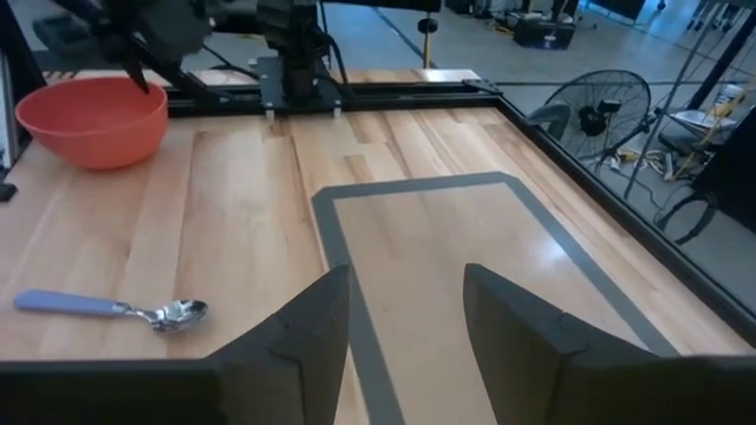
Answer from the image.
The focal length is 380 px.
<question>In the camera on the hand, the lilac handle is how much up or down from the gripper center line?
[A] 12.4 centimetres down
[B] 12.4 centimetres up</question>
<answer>[A] 12.4 centimetres down</answer>
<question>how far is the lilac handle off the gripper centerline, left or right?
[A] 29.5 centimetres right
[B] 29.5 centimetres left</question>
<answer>[B] 29.5 centimetres left</answer>
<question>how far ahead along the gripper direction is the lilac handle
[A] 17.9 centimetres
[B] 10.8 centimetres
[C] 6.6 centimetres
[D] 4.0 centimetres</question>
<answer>[A] 17.9 centimetres</answer>
